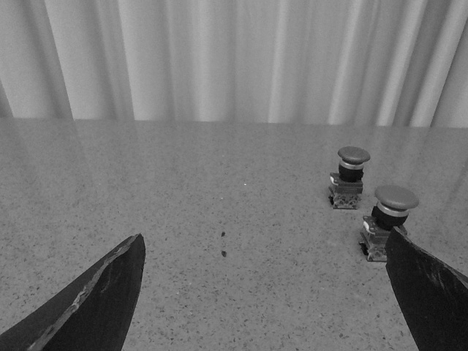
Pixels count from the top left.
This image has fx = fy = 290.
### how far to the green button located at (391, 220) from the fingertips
Looks like 8.8 inches.

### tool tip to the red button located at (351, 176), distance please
Distance is 11.6 inches.

